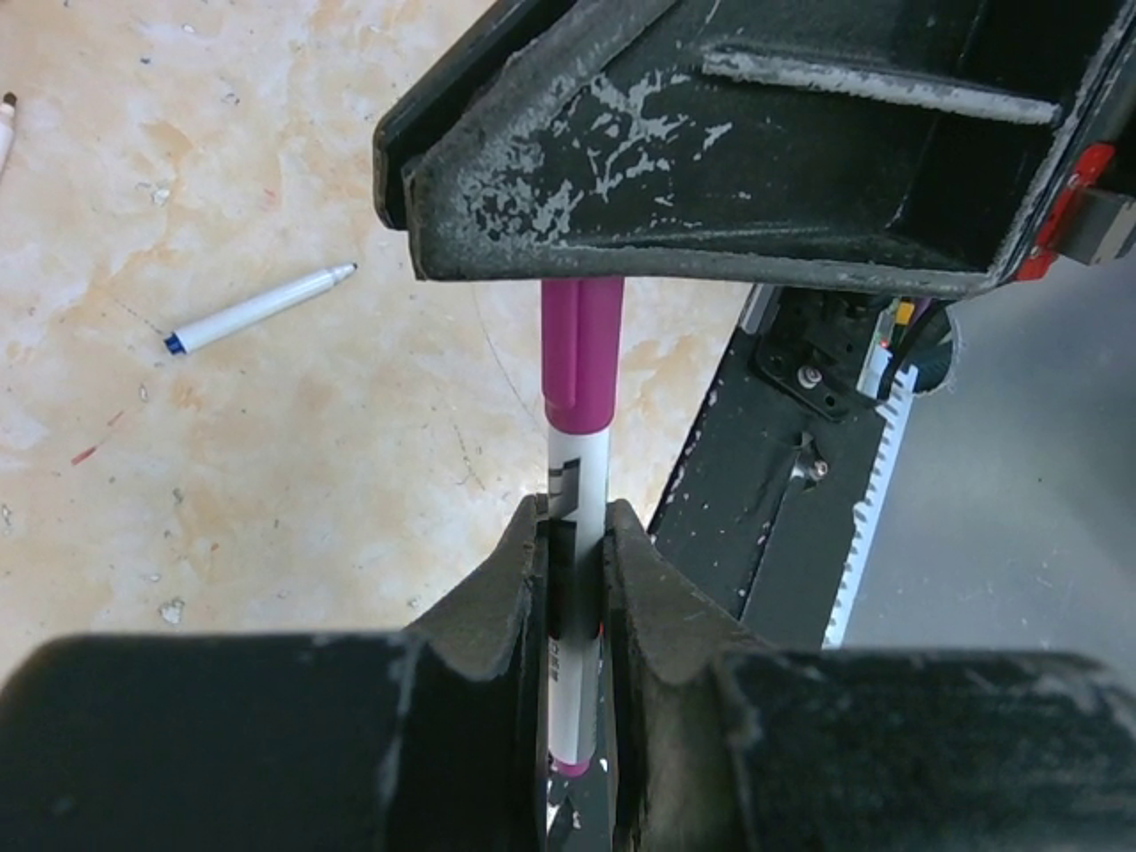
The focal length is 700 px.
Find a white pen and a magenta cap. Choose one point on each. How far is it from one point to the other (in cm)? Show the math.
White pen: pixel (270, 302), depth ≈ 29.2 cm
Magenta cap: pixel (581, 309), depth ≈ 9.3 cm
Offset in the image plane ≈ 13.5 cm
Depth offset = 29.2 - 9.3 = 19.9 cm
Straight-line distance = √(offset in the image plane² + depth offset²) = √(13.5² + 19.9²) = 24.0 cm
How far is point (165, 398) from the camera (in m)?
0.272
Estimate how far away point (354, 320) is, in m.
0.310
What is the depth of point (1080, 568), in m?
0.469
